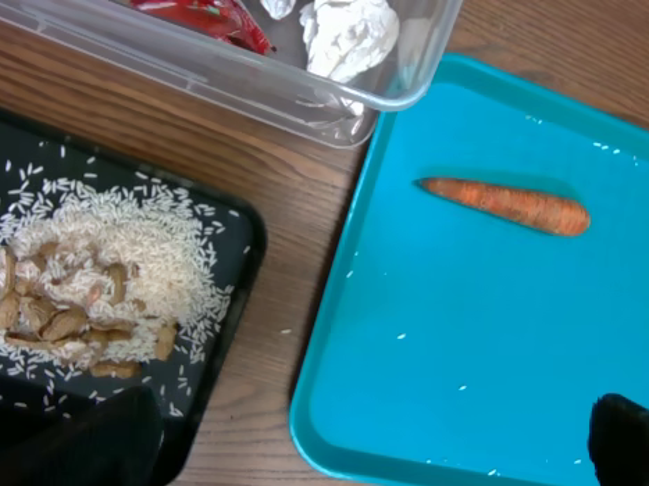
If the red wrapper were picked up and set down at the teal tray at column 494, row 321, which way would it have moved across the image: left or right?
right
Down or up in the picture: which way must the carrot go to end up at the teal tray at column 494, row 321?
down
Which sideways direction should the gripper take to line up with the carrot?
right
Moving the red wrapper toward the teal tray at column 494, row 321: up or down, as seen in the picture?
down
